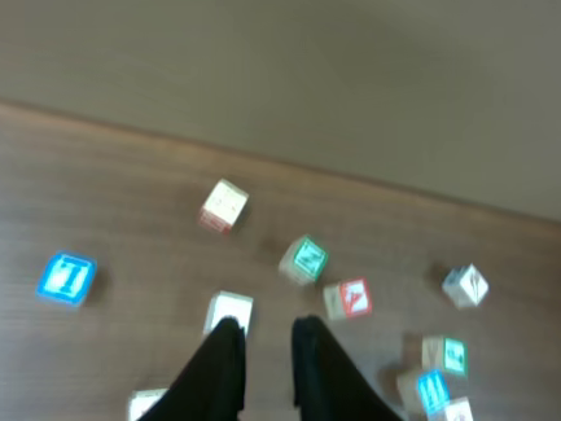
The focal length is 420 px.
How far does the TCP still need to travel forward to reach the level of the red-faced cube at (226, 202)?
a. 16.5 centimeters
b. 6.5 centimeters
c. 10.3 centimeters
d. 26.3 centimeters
d
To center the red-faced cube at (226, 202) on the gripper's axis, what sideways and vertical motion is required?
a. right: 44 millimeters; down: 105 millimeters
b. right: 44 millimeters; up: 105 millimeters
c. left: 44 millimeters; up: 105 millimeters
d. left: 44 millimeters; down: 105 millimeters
d
